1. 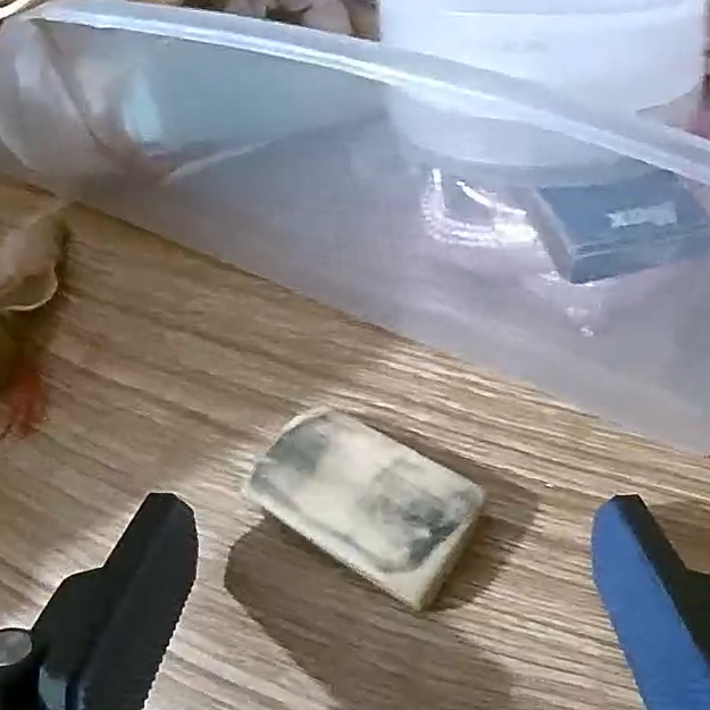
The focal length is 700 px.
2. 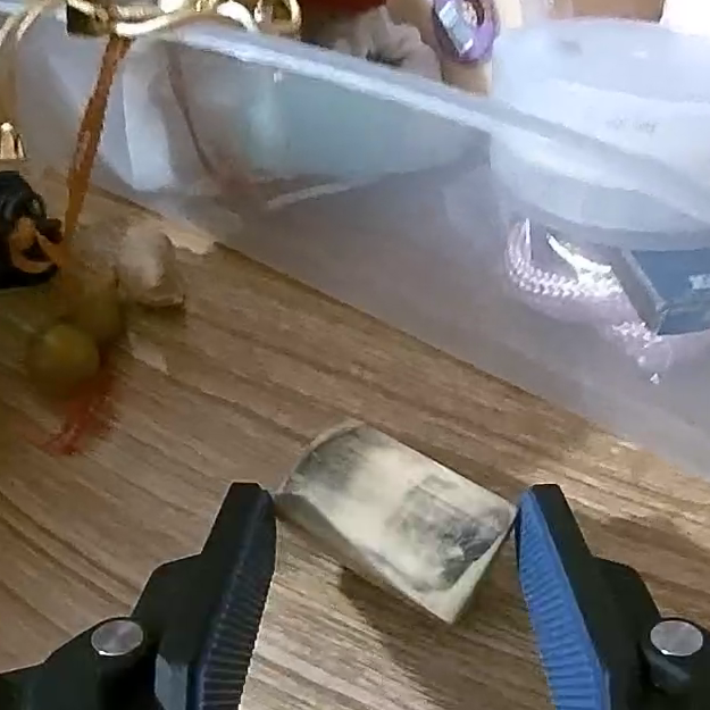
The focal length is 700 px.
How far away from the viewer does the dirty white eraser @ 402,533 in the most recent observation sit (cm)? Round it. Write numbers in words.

twelve centimetres

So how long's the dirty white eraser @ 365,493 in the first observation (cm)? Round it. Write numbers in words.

four centimetres

